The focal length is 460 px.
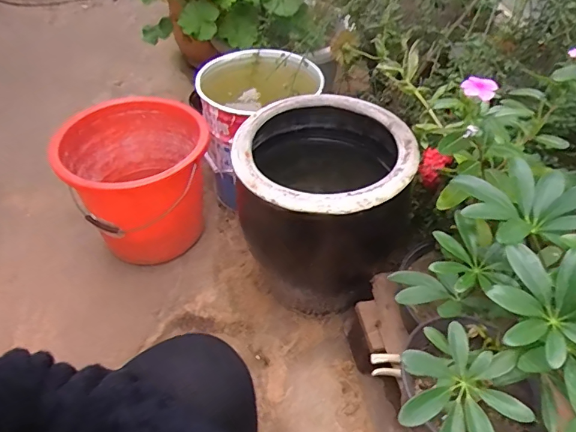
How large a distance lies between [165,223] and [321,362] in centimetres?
43.3

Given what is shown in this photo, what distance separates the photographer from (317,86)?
104.4 cm

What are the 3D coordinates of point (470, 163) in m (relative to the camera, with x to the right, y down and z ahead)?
(0.251, -0.072, 0.628)

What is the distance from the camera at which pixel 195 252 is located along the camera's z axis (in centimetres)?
113.5

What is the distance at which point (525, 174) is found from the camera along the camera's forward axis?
50.9cm

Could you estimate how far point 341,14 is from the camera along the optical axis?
3.116 feet

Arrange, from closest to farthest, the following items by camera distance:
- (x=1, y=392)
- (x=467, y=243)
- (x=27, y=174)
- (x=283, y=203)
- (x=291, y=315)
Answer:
(x=1, y=392), (x=467, y=243), (x=283, y=203), (x=291, y=315), (x=27, y=174)

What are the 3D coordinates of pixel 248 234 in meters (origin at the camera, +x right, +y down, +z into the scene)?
(-0.090, 0.043, 1.028)

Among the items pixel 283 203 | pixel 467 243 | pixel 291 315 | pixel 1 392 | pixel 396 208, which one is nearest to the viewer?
pixel 1 392

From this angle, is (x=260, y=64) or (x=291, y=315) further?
(x=260, y=64)

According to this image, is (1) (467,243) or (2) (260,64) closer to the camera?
(1) (467,243)

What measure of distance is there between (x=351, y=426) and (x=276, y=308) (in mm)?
284

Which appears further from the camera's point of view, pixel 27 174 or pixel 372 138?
pixel 27 174

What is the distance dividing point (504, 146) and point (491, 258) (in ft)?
0.720

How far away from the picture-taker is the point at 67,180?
86.5 centimetres

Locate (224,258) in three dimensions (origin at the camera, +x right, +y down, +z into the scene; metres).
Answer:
(-0.155, 0.105, 1.117)

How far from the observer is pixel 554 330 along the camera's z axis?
1.355ft

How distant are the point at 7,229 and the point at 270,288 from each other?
67.7 centimetres

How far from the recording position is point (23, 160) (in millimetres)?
1114

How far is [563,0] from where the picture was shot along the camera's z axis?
3.064 ft

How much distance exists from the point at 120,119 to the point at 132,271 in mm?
354

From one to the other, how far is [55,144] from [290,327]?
585 millimetres

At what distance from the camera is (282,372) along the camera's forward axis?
92.4cm
